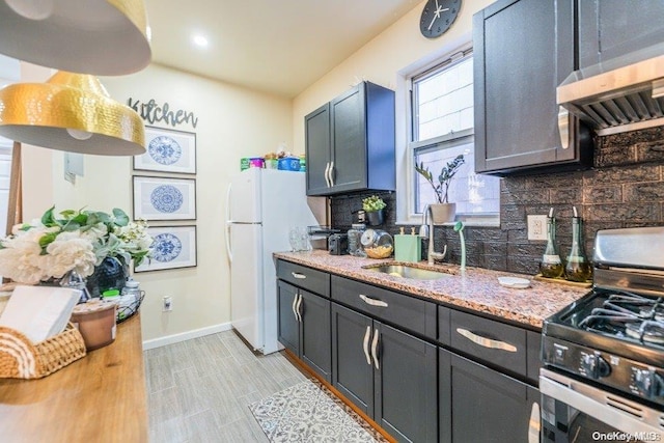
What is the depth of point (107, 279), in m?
1.27
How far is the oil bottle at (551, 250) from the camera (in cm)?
140.8
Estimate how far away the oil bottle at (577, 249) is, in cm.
132.8
